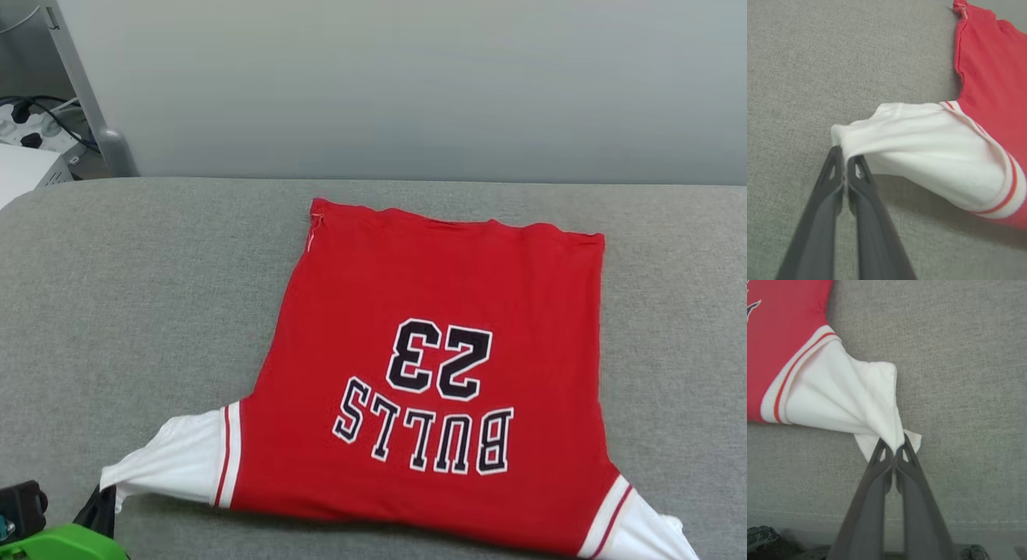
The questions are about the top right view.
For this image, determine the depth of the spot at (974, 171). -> 0.143 metres
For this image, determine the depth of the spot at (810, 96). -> 0.180 metres
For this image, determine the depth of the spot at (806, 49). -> 0.205 metres
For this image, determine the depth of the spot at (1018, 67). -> 0.310 metres
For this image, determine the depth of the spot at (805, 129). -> 0.165 metres
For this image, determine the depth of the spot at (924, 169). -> 0.132 metres
